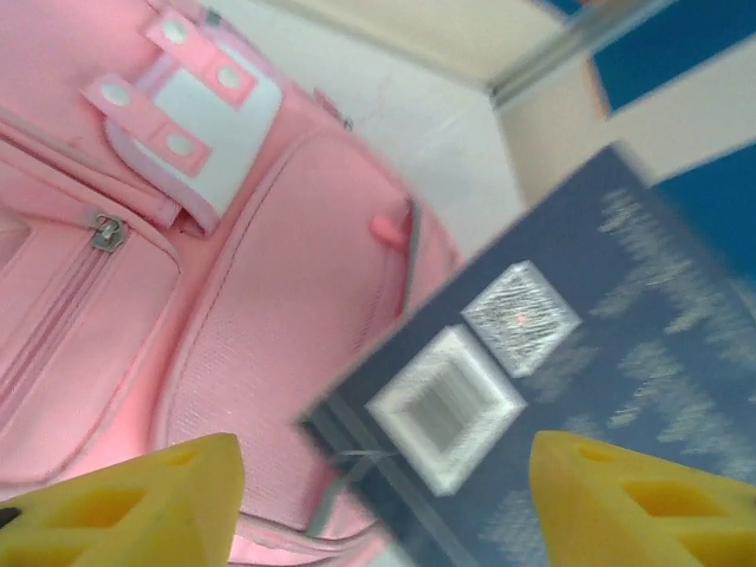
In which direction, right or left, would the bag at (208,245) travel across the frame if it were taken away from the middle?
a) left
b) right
a) left
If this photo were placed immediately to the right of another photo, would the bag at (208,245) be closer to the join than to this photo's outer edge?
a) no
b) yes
b) yes
